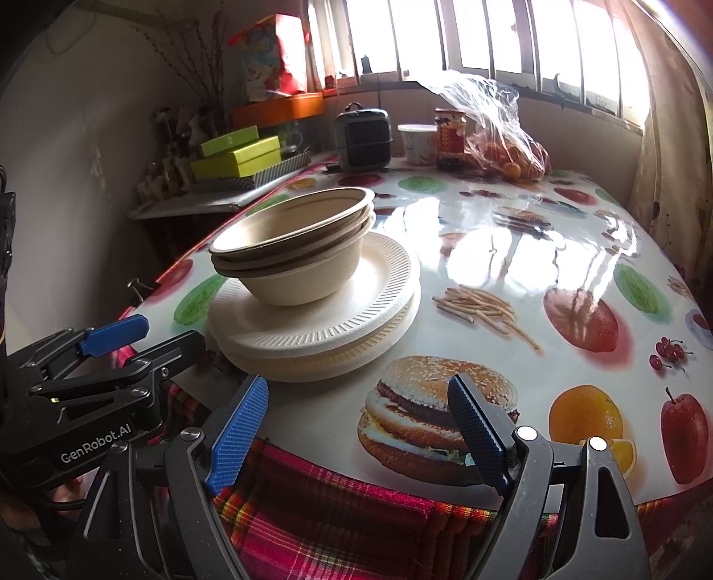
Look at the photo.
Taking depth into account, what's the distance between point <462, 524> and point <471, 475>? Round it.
Approx. 3 centimeters

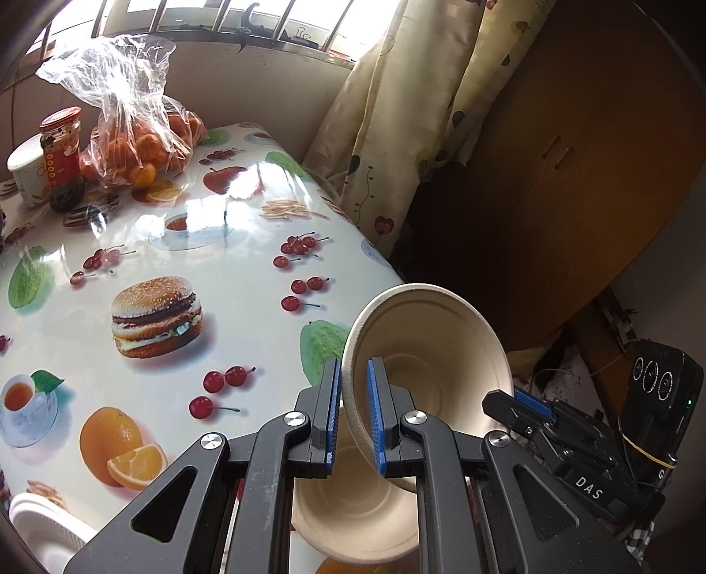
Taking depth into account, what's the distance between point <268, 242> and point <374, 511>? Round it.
Approx. 31 centimeters

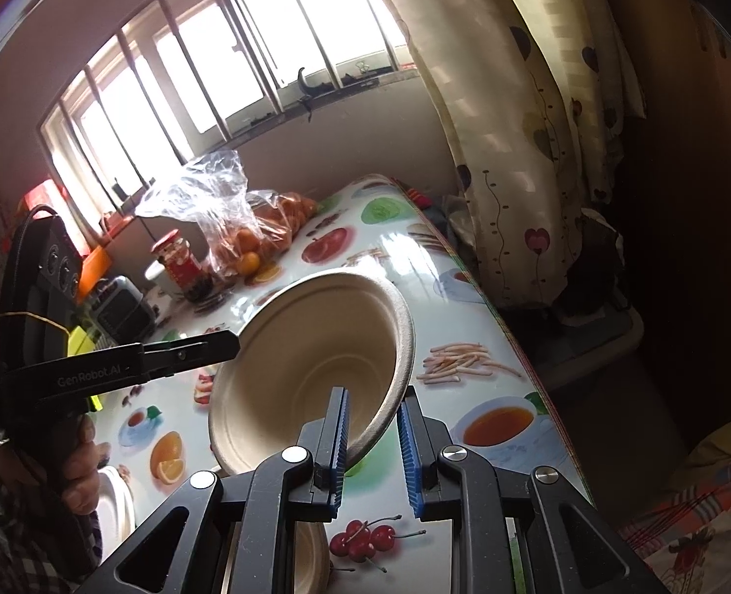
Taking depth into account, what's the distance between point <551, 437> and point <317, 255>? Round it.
Approx. 39 centimeters

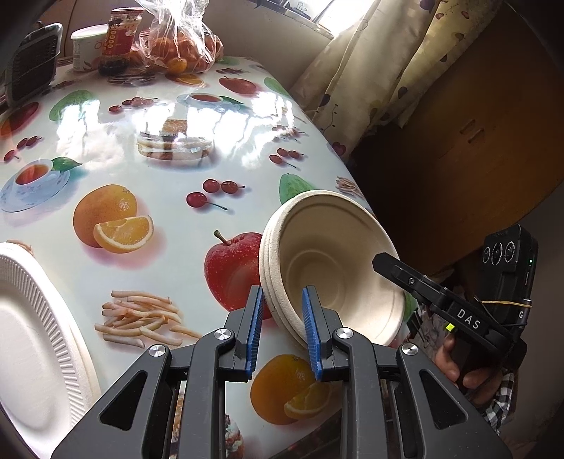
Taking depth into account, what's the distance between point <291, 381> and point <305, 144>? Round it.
Approx. 34 centimeters

